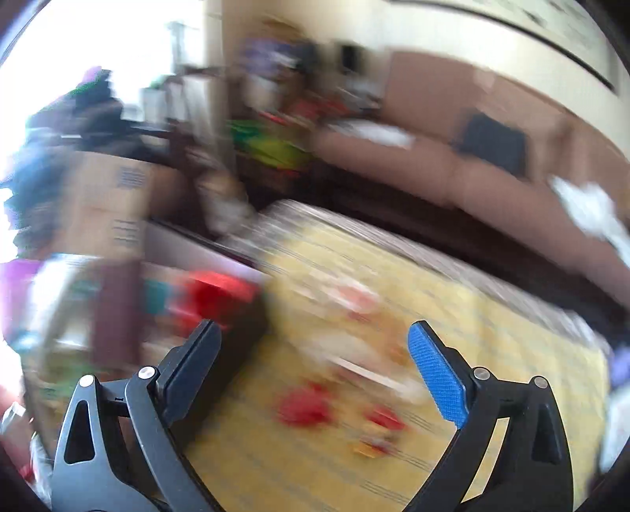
Along the camera's viewing axis, the point at (308, 120) is 108.3 cm out.
Along the camera's viewing axis, the point at (466, 212) is 77.4 cm out.
Comparing the point at (397, 100) with the point at (290, 423), the nearer to the camera is the point at (290, 423).
The distance of the point at (397, 100) from the point at (255, 333) is about 142.2 cm.
Between the point at (430, 187) and the point at (255, 333), the object deeper in the scene is the point at (430, 187).
